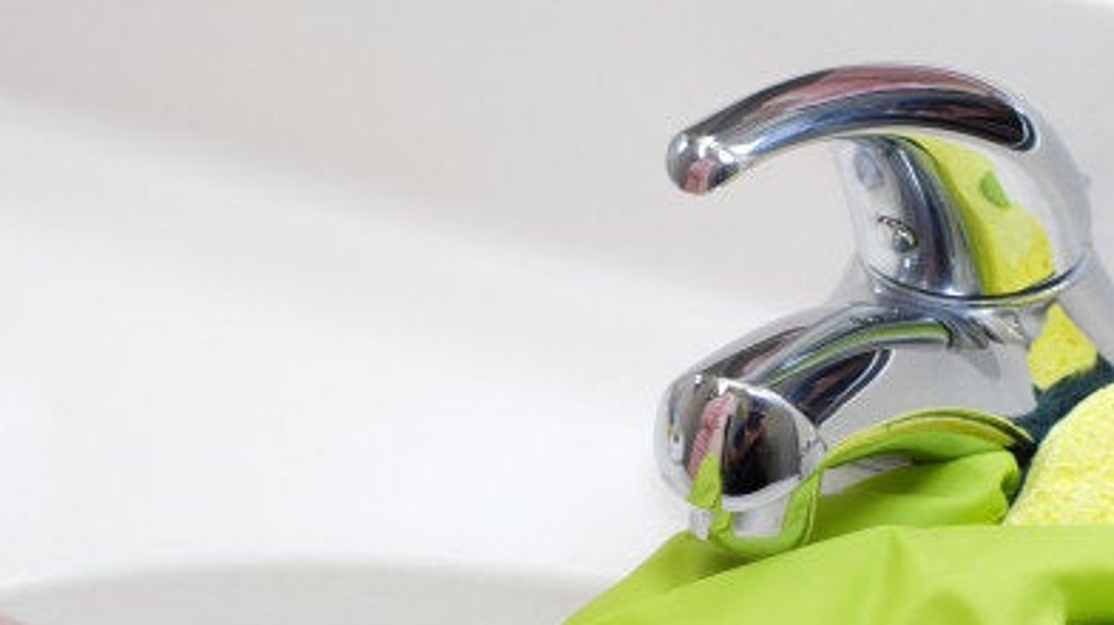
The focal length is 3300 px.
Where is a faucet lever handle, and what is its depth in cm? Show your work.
Location: (916, 174)
Edges: (717, 112), (1087, 225)
Span in the image = √((1087 − 717)² + (225 − 112)²) = 387 px
Actual span ≈ 8.5 cm
Distance = focal length × actual span ÷ span in the image = 3300 × 8.5 ÷ 387 = 72.5 cm
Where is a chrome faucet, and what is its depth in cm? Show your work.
Location: (907, 299)
Edges: (709, 538), (1038, 117)
Span in the image = √((1038 − 709)² + (538 − 117)²) = 534 px
Actual span ≈ 11.8 cm
Distance = focal length × actual span ÷ span in the image = 3300 × 11.8 ÷ 534 = 72.9 cm
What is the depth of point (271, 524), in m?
0.81
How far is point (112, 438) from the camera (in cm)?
84.2
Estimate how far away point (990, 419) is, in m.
0.75
